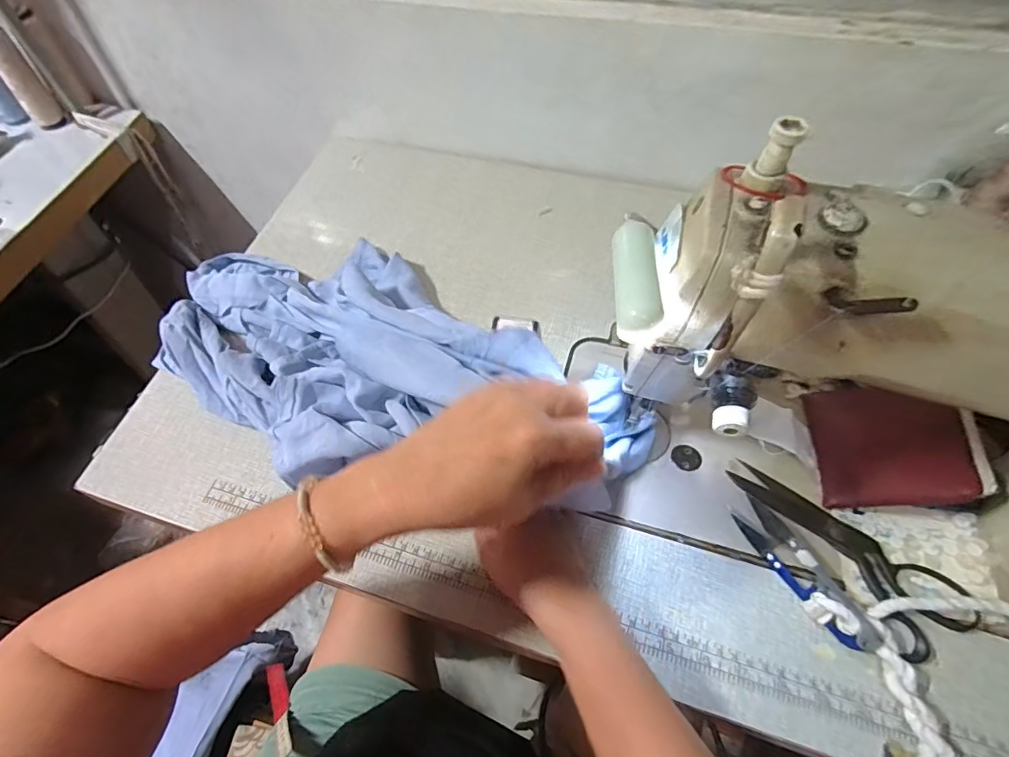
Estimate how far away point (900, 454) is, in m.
0.37
